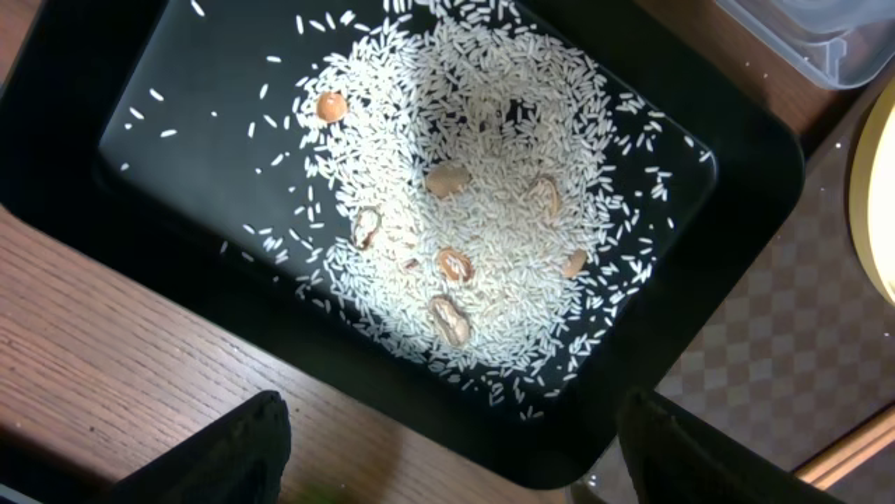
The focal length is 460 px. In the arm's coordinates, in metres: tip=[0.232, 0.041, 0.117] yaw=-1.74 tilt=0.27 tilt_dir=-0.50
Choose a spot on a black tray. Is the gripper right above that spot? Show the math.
Black tray: at (60, 191)
Where the gripper would land: (426, 272)
Offset right in the picture ≈ -0.147 m
Offset up in the picture ≈ 0.038 m
Picture right, in the arm's axes = (cos(yaw), sin(yaw)) = (cos(-1.74), sin(-1.74)) = (-0.168, -0.986)
Picture up, in the arm's axes = (-sin(yaw), cos(yaw)) = (0.986, -0.168)
Move = offset right × picture right + offset up × picture up = -0.147 × (-0.168, -0.986) + 0.038 × (0.986, -0.168) = (0.062, 0.139) m
Target = tip + move = (0.232, 0.041) + (0.062, 0.139) = (0.294, 0.180) m
Length of the move = √(0.062² + 0.139²) = 0.152 m
Lined up (within 0.02 m)? 0.152 ≥ 0.02, so no
